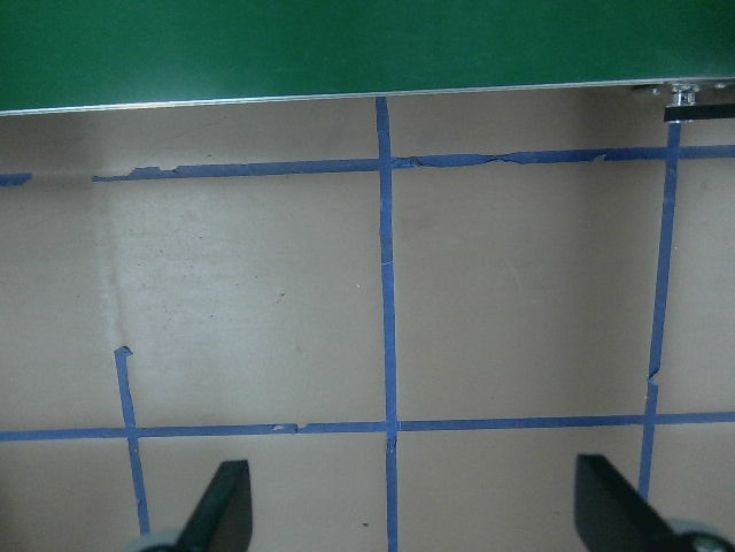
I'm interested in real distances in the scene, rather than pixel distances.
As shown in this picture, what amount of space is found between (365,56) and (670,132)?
26.5 centimetres

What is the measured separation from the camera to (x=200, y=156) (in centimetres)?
45.1

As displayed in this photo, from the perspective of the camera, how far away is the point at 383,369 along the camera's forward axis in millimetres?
491

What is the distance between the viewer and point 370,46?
1.195 feet

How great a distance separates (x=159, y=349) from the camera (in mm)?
490

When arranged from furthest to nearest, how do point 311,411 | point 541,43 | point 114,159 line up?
point 311,411, point 114,159, point 541,43

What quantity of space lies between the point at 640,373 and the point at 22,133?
0.584m

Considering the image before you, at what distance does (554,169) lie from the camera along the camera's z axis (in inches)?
17.66

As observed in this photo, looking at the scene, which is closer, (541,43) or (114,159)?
(541,43)

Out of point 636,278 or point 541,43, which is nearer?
point 541,43

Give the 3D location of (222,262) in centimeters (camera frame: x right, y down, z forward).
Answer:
(-13.3, -1.1, 47.1)

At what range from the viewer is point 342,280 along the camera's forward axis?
1.551 ft

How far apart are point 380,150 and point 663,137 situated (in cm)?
23.5

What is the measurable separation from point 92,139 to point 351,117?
221mm

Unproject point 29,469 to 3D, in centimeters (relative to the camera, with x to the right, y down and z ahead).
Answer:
(-33.8, 19.1, 52.0)

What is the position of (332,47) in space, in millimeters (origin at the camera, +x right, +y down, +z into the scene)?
(-27, -156, 365)

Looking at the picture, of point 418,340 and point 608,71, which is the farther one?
point 418,340

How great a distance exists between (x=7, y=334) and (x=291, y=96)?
1.161ft

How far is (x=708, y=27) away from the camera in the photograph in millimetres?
357

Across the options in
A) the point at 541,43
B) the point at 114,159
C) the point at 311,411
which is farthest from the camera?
the point at 311,411

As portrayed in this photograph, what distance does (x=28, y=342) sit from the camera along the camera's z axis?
49.1cm

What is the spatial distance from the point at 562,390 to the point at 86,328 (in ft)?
1.450

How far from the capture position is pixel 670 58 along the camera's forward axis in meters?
0.361
